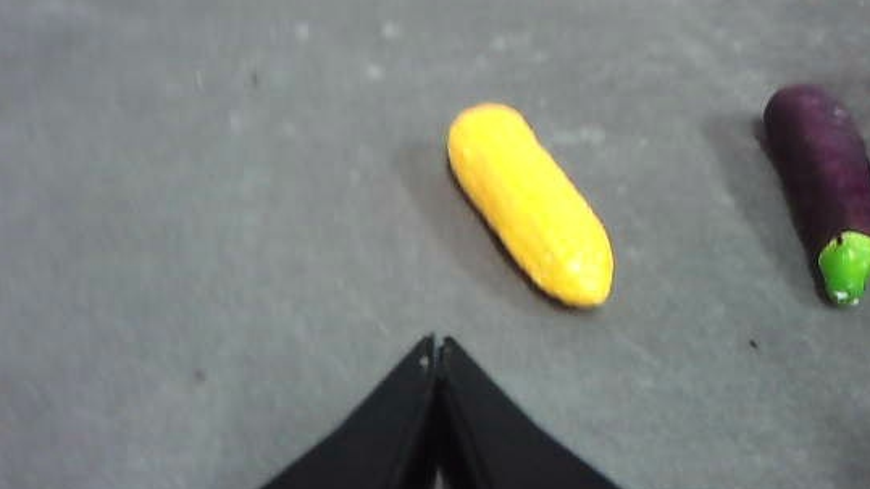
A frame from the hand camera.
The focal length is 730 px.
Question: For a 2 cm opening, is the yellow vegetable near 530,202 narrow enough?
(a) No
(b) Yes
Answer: a

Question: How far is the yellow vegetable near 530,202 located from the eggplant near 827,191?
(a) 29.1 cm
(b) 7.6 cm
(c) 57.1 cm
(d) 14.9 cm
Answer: d

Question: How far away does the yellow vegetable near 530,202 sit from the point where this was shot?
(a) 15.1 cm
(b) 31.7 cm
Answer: b

